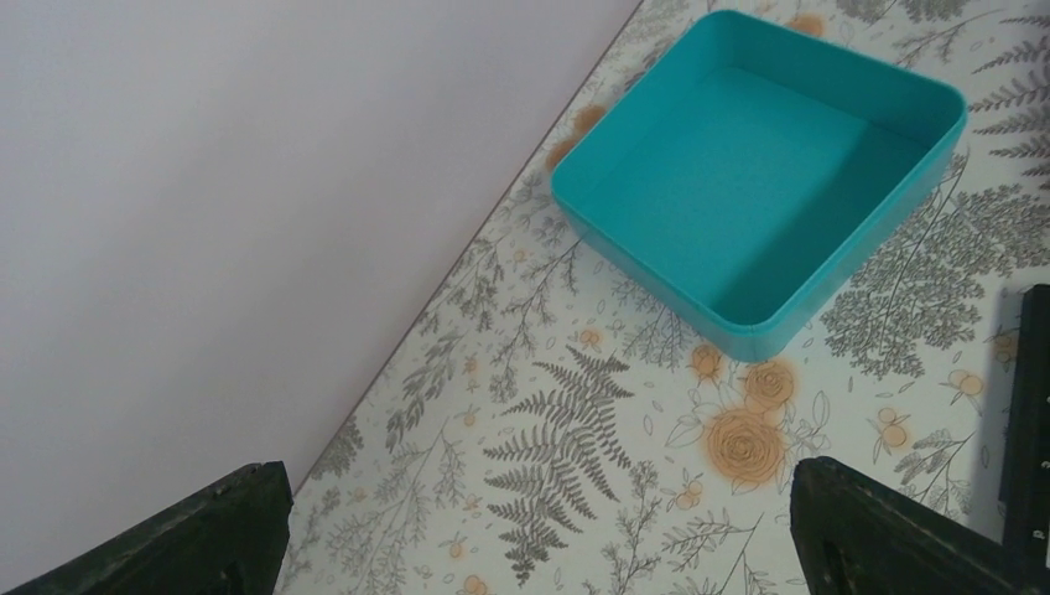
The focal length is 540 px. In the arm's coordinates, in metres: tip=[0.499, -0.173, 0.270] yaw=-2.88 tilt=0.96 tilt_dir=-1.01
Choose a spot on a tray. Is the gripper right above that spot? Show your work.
Tray: pixel (742, 180)
Where the gripper would land: (713, 540)
Gap right in the picture ≈ 0.057 m
Gap up in the picture ≈ 0.231 m
Picture right, in the arm's axes = (cos(yaw), sin(yaw)) = (cos(-2.88), sin(-2.88)) = (-0.966, -0.259)
Picture up, in the arm's axes = (-sin(yaw), cos(yaw)) = (0.259, -0.966)
Move = gap right × picture right + gap up × picture up = 0.057 × (-0.966, -0.259) + 0.231 × (0.259, -0.966) = (0.005, -0.238) m
Target = tip + move = (0.499, -0.173) + (0.005, -0.238) = (0.504, -0.411) m
Length of the move = √(0.005² + (-0.238)²) = 0.238 m
Lined up (within 0.02 m)? 0.238 ≥ 0.02, so no
